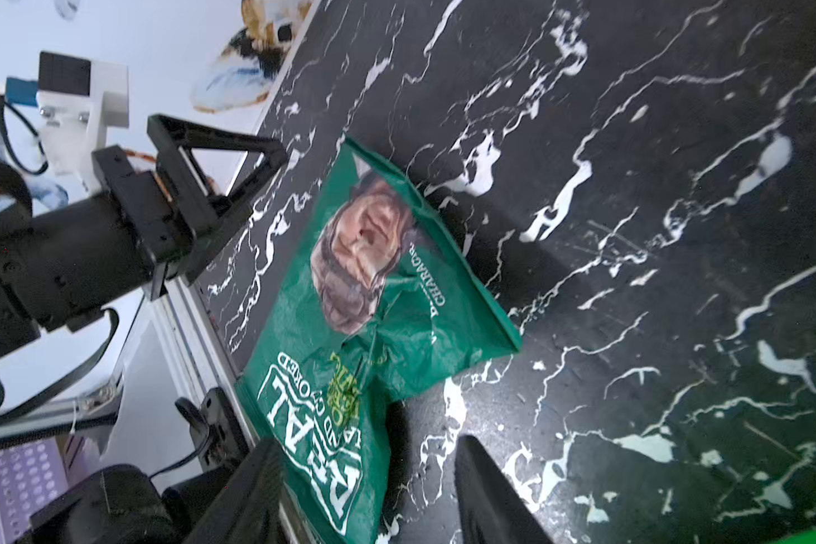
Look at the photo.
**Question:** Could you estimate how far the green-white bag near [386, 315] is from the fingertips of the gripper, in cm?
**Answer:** The gap is 13.3 cm.

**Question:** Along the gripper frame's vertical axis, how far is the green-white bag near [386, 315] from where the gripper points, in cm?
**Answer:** The gripper should go 5.2 cm down.

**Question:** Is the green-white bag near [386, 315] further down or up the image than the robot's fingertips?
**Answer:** The green-white bag near [386, 315] is further up in the image.

